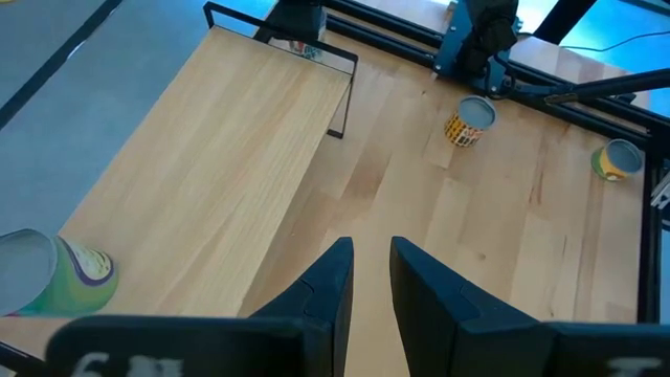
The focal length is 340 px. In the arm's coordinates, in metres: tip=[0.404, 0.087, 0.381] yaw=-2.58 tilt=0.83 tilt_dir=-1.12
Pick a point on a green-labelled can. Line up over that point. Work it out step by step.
Green-labelled can: pixel (59, 278)
Spot straight below the gripper: (312, 338)
Gap right in the picture ≈ -0.196 m
Gap up in the picture ≈ 0.024 m
Picture right, in the arm's axes = (cos(yaw), sin(yaw)) = (cos(-2.58), sin(-2.58)) = (-0.846, -0.533)
Picture up, in the arm's axes = (-sin(yaw), cos(yaw)) = (0.533, -0.846)
Move = gap right × picture right + gap up × picture up = -0.196 × (-0.846, -0.533) + 0.024 × (0.533, -0.846) = (0.179, 0.084) m
Goal = tip + move = (0.404, 0.087) + (0.179, 0.084) = (0.583, 0.171) m
Distance to move = √(0.179² + 0.084²) = 0.198 m
Lined up before moving (within 0.02 m)? 0.198 ≥ 0.02, so no
